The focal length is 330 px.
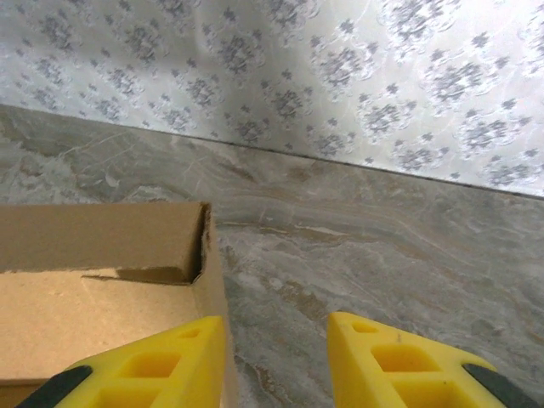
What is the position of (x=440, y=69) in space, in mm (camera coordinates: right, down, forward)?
(164, -132, 322)

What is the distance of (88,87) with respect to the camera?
480mm

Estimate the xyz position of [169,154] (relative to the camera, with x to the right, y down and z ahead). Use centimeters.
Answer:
(-16.0, -7.8, 51.2)

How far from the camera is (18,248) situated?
11.8cm

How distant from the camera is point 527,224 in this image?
42.6 centimetres

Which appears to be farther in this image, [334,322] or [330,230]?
[330,230]

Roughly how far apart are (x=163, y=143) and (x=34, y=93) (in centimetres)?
22.7

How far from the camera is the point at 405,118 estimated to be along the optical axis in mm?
386

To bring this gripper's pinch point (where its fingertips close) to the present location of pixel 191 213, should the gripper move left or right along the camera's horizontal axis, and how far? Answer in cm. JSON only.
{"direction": "left", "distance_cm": 3.3}

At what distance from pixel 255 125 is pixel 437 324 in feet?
1.11

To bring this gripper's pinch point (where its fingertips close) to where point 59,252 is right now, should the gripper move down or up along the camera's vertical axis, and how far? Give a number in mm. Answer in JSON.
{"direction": "up", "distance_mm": 18}

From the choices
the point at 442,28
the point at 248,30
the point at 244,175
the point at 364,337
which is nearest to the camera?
the point at 364,337

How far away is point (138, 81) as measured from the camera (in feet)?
1.45

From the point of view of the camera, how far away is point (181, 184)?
1.592 ft

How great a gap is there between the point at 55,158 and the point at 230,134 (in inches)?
11.19

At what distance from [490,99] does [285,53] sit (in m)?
0.22

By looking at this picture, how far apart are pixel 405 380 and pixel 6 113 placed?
0.74m

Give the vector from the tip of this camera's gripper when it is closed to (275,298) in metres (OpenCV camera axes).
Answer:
(0.002, 0.079, 0.308)

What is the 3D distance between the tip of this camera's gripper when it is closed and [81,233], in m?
0.08

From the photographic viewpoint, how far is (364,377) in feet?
0.20

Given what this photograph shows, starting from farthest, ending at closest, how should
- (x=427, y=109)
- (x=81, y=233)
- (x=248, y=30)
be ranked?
(x=427, y=109) > (x=248, y=30) > (x=81, y=233)

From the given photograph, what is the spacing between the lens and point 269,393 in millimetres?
354

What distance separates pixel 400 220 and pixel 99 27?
43.7 centimetres

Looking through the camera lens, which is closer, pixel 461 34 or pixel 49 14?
pixel 461 34

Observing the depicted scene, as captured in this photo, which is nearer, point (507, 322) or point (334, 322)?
point (334, 322)

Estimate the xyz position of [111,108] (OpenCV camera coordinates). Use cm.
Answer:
(-25.1, -14.9, 51.2)

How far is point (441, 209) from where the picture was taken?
442 millimetres
